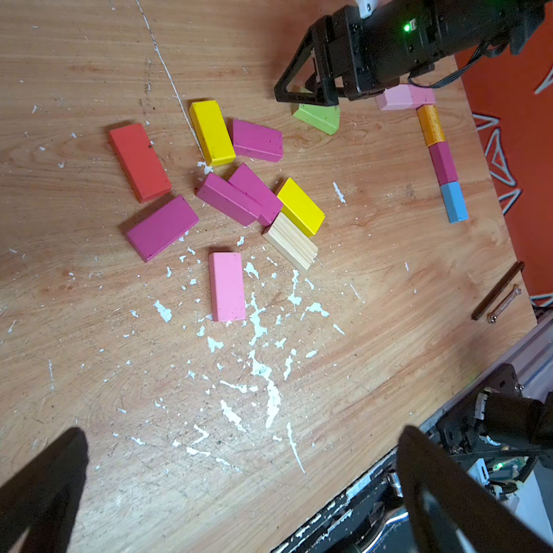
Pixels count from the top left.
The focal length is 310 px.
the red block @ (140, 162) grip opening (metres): 0.031
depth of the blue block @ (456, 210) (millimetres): 466
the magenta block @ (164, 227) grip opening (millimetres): 29
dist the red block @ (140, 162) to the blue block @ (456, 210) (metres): 0.456
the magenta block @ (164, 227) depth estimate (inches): 10.6
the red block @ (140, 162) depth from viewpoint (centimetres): 26.8
